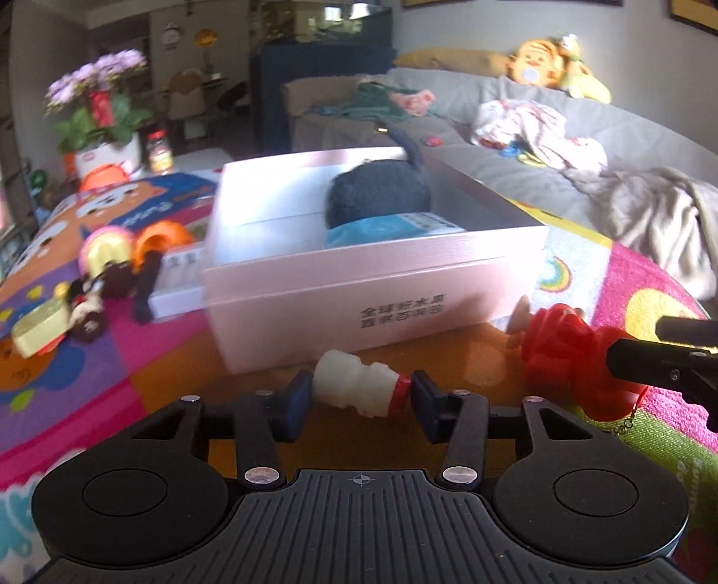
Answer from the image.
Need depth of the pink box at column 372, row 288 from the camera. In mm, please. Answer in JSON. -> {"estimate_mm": 159}
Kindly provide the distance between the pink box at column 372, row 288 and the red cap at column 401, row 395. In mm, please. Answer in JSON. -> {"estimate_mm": 52}
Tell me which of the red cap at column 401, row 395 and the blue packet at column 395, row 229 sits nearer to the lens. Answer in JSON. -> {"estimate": "red cap"}
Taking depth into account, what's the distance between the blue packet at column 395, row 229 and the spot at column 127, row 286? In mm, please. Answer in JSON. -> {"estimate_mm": 203}
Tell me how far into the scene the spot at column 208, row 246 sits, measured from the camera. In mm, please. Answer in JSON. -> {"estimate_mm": 157}
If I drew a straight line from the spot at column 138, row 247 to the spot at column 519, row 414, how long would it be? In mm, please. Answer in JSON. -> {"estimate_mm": 275}
